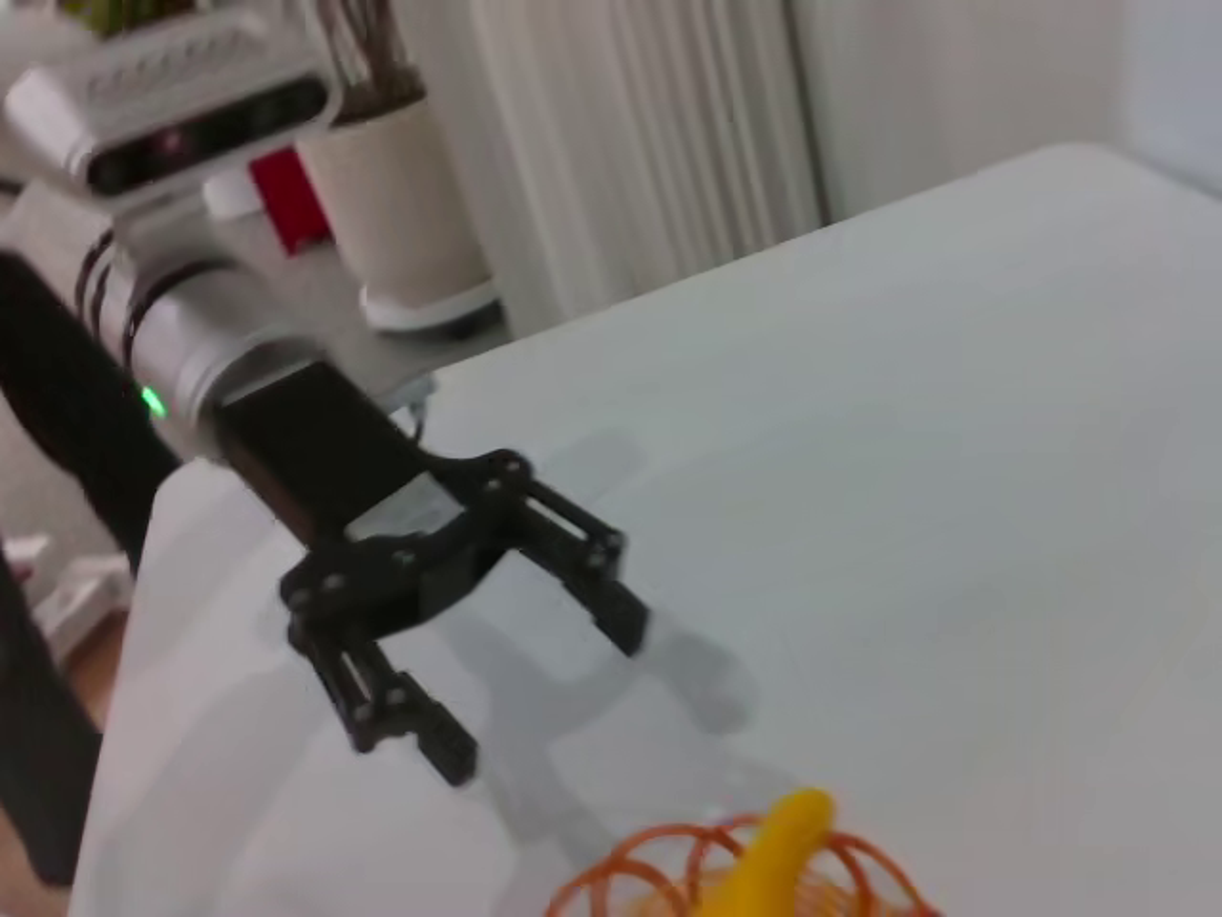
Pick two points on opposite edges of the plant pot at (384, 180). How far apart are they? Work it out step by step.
Actual size ≈ 42.9 cm
Edge pixels: (361, 122), (442, 323)
Apparent size = √((442 − 361)² + (323 − 122)²) = 217 px
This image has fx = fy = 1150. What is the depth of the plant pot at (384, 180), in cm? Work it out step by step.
Distance = focal length × actual size ÷ apparent size = 1150 × 42.9 ÷ 217 = 227.4 cm
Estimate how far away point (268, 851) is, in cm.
42.1
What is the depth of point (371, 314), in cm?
254.8
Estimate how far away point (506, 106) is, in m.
1.642
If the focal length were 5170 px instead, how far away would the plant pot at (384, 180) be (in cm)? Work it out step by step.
Distance = focal length × actual size ÷ apparent size = 5170 × 42.9 ÷ 217 = 1022.1 cm
